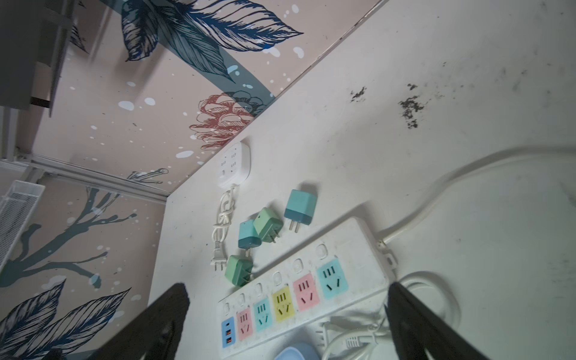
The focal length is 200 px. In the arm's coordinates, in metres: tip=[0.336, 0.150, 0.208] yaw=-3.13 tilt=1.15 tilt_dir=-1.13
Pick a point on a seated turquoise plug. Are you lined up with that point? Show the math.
Seated turquoise plug: pixel (301, 206)
Where the gripper would land if it went straight down: (406, 295)
Offset right in the picture ≈ -0.109 m
Offset up in the picture ≈ 0.113 m
Picture right, in the arm's axes = (cos(yaw), sin(yaw)) = (cos(-3.13), sin(-3.13)) = (-1.000, -0.012)
Picture up, in the arm's axes = (-sin(yaw), cos(yaw)) = (0.012, -1.000)
Move = offset right · picture right + offset up · picture up = -0.109 · (-1.000, -0.012) + 0.113 · (0.012, -1.000) = (0.110, -0.112) m
Target = tip + move = (0.336, 0.150) + (0.110, -0.112) = (0.446, 0.038) m
Length of the move = √(0.110² + (-0.112)²) = 0.157 m
Lined up (within 0.02 m)? 0.157 ≥ 0.02, so no
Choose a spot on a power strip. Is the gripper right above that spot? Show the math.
Power strip: pixel (339, 271)
Where the gripper would land if it went straight down: (406, 295)
Offset right in the picture ≈ -0.058 m
Offset up in the picture ≈ 0.024 m
Picture right, in the arm's axes = (cos(yaw), sin(yaw)) = (cos(-3.13), sin(-3.13)) = (-1.000, -0.012)
Picture up, in the arm's axes = (-sin(yaw), cos(yaw)) = (0.012, -1.000)
Move = offset right · picture right + offset up · picture up = -0.058 · (-1.000, -0.012) + 0.024 · (0.012, -1.000) = (0.058, -0.023) m
Target = tip + move = (0.336, 0.150) + (0.058, -0.023) = (0.394, 0.127) m
Length of the move = √(0.058² + (-0.023)²) = 0.062 m
Lined up (within 0.02 m)? 0.062 ≥ 0.02, so no
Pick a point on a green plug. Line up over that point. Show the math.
Green plug: pixel (268, 224)
Where the gripper would land if it went straight down: (406, 295)
Offset right in the picture ≈ -0.179 m
Offset up in the picture ≈ 0.102 m
Picture right, in the arm's axes = (cos(yaw), sin(yaw)) = (cos(-3.13), sin(-3.13)) = (-1.000, -0.012)
Picture up, in the arm's axes = (-sin(yaw), cos(yaw)) = (0.012, -1.000)
Move = offset right · picture right + offset up · picture up = -0.179 · (-1.000, -0.012) + 0.102 · (0.012, -1.000) = (0.180, -0.100) m
Target = tip + move = (0.336, 0.150) + (0.180, -0.100) = (0.516, 0.050) m
Length of the move = √(0.180² + (-0.100)²) = 0.206 m
Lined up already (within 0.02 m)? 0.206 ≥ 0.02, so no
